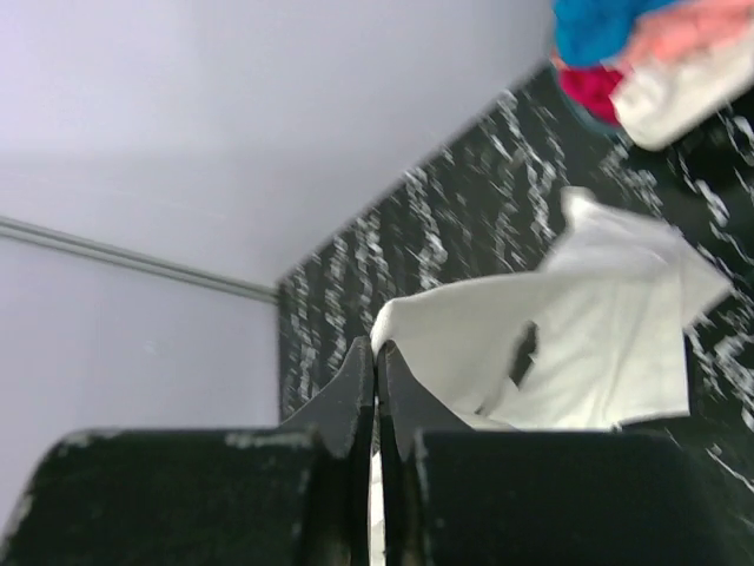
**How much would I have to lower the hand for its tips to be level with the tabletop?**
About 45.1 cm.

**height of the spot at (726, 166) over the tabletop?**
About 0.0 cm.

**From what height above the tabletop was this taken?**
About 54.7 cm.

